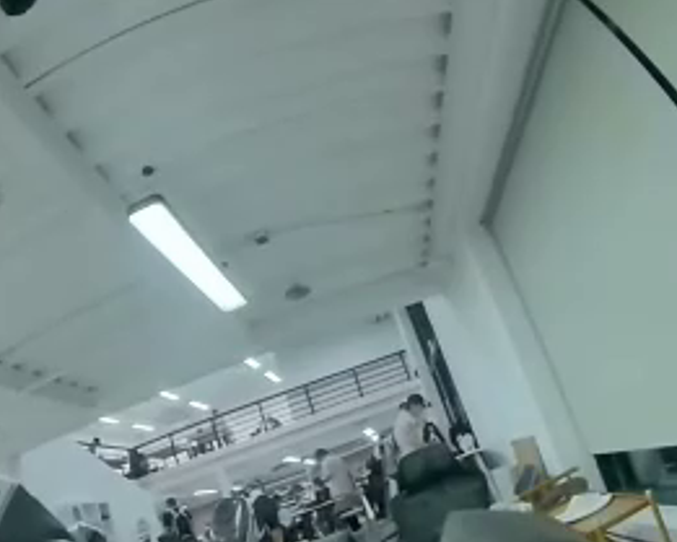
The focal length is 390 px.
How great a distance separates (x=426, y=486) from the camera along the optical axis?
163.5 cm

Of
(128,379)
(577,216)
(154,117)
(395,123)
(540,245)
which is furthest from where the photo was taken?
(128,379)

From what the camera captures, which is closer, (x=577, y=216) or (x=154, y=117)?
(x=577, y=216)

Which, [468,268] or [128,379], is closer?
[468,268]

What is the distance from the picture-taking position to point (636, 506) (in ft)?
2.844

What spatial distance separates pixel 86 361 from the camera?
134.33 inches

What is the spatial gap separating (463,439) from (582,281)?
8.101 ft

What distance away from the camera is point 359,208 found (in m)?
2.898

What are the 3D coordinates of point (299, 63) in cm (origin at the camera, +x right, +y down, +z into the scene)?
(-20.4, -96.0, 188.7)

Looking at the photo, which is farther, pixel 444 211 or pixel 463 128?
pixel 444 211

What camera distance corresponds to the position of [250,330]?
3851 millimetres

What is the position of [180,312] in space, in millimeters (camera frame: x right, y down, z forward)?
(-1310, 293, 3316)

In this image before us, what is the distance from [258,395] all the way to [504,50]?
14.293 ft

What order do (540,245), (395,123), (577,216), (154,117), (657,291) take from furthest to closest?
(395,123) > (540,245) > (154,117) > (577,216) > (657,291)

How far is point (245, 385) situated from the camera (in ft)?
16.162

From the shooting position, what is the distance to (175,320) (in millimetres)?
3380

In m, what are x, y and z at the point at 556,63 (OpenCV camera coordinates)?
(0.865, -0.964, 1.557)

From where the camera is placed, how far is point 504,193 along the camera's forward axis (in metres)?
2.426

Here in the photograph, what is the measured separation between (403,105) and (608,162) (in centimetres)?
117.8

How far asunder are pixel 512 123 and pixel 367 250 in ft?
5.399

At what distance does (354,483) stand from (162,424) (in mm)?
2690

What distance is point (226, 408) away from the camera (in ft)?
16.335

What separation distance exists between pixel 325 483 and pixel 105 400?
8.414 ft
